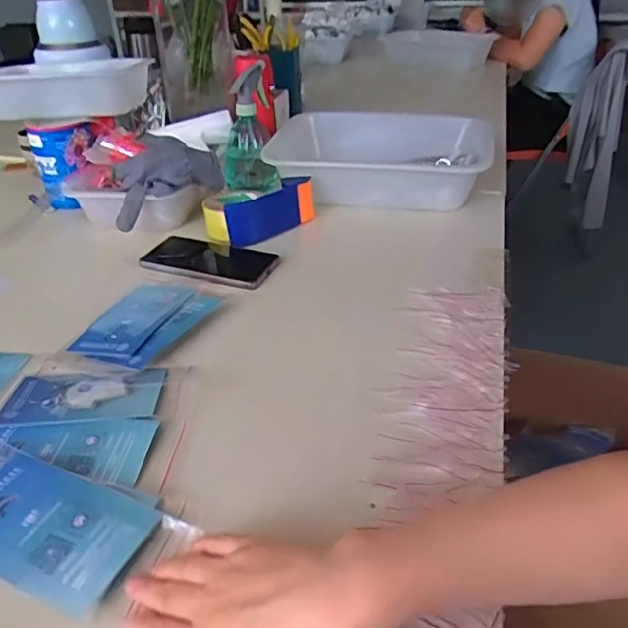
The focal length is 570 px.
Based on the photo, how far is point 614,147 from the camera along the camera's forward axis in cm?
212.9

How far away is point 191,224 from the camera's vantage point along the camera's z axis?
2.788 feet

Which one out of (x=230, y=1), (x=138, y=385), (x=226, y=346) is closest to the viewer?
(x=138, y=385)

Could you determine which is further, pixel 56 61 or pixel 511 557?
pixel 56 61

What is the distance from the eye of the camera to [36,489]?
1.360 ft

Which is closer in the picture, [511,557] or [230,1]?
[511,557]

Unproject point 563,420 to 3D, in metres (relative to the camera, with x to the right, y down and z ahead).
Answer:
(0.532, 0.226, 1.204)

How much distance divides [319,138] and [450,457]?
71.7cm

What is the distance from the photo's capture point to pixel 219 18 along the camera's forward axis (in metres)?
0.964

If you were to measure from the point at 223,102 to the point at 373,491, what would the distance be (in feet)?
2.587

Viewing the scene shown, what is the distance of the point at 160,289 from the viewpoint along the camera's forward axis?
2.166ft

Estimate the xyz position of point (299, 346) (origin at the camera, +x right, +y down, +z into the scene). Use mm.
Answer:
(-15, 34, 588)

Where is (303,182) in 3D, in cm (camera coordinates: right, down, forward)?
(-1.6, -19.4, 84.3)

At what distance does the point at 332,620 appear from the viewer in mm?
271

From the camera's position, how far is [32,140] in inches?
33.66

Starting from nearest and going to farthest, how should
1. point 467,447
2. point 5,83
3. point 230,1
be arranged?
1. point 467,447
2. point 5,83
3. point 230,1

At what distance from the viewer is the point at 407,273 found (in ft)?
3.147

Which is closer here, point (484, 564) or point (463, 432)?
point (484, 564)

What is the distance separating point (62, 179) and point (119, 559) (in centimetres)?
67.2

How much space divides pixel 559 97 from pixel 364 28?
32.37 inches

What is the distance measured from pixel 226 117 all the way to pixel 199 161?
178 millimetres

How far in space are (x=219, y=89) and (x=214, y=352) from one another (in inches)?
23.34

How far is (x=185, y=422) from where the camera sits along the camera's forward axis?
0.483 m
